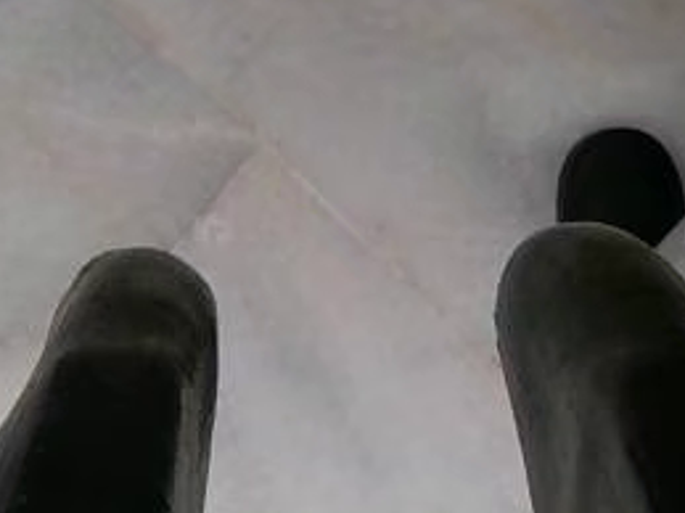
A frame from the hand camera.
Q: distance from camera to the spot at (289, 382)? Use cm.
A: 66 cm
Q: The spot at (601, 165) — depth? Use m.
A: 0.59 m
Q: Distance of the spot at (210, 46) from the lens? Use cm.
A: 64 cm
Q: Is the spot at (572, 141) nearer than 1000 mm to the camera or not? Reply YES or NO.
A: YES
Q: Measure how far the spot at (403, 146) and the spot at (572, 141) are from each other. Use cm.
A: 10 cm
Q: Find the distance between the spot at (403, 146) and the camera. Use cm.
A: 63 cm
